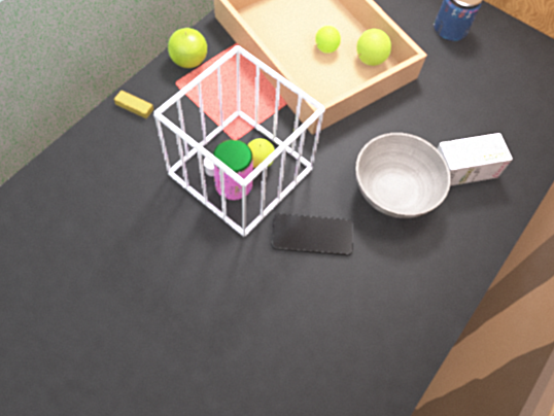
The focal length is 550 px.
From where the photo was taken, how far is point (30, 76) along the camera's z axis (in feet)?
4.437

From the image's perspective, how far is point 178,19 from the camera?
1.704 meters

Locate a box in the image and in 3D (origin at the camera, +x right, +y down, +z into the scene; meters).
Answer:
(475,159), at (0.394, -0.097, 1.094)

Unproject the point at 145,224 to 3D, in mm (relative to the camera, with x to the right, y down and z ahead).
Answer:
(-252, 33, 1072)

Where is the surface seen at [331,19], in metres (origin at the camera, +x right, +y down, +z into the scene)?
(0.131, -0.458, 1.344)

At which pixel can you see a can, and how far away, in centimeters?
[236,162], 101.5 centimeters

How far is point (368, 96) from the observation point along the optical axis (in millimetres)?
1200

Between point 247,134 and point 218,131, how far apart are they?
6.1cm

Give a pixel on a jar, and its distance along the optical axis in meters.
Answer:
(458, 10), 1.253 meters

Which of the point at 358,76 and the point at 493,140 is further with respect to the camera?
the point at 358,76

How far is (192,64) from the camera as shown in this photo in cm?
121.4

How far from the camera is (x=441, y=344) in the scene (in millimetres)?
994

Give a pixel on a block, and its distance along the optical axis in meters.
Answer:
(134, 104), 1.177 meters

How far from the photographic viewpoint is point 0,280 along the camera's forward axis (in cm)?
100.7

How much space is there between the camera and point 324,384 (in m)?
0.952

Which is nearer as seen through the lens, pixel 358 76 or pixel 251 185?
pixel 251 185

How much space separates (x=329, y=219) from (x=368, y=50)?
408mm

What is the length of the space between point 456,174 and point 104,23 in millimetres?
971

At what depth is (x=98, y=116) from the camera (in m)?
1.181

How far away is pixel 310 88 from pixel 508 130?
45.0cm
